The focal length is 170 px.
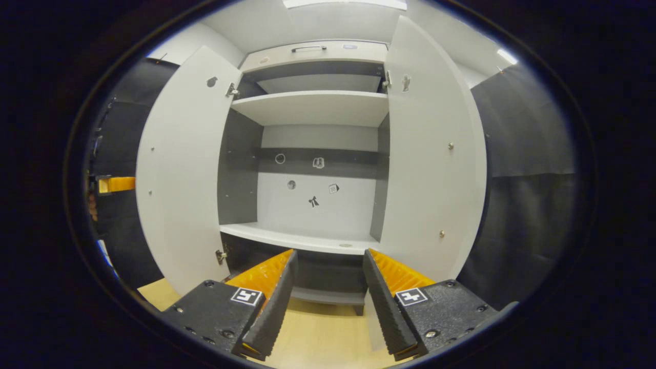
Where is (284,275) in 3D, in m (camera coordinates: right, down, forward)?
(-0.034, 0.074, 0.103)

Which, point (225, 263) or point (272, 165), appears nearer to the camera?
point (225, 263)

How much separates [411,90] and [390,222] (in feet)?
0.952

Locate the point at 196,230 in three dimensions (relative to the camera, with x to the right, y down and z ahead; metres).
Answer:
(-0.369, 0.134, 0.331)

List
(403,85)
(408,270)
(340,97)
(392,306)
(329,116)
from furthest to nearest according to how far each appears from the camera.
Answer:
(329,116), (340,97), (403,85), (408,270), (392,306)

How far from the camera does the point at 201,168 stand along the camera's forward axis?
34.6cm

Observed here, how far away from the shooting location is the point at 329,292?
0.475 m

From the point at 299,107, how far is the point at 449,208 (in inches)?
19.29

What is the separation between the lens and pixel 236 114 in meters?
0.439

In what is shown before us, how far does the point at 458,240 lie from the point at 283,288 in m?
0.147

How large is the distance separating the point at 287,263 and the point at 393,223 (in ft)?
0.773

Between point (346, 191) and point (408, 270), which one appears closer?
point (408, 270)

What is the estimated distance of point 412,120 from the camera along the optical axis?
0.219 m

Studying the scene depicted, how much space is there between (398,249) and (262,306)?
24.4 centimetres

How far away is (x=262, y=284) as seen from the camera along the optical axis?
0.086 meters

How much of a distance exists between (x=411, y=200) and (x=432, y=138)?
0.111 m

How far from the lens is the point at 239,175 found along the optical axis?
1.708 feet

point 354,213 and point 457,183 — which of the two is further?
point 354,213

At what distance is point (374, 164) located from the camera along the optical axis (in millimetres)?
593

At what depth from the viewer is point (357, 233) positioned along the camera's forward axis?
0.619m

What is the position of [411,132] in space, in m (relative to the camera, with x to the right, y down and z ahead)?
(0.134, -0.102, 0.228)

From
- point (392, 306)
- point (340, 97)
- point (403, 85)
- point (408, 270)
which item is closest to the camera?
point (392, 306)

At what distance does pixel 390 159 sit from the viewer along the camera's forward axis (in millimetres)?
345
